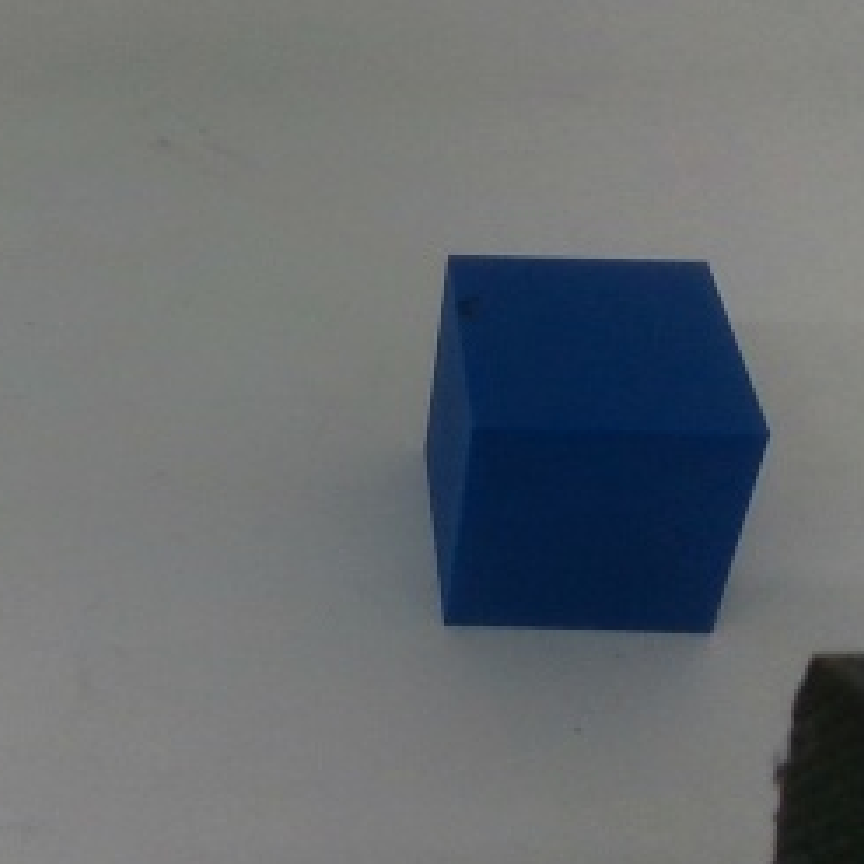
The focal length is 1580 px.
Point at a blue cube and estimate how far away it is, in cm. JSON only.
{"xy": [592, 442], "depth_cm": 27.3}
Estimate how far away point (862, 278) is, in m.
0.399
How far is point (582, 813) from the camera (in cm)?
27.5
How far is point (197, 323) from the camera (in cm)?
37.8
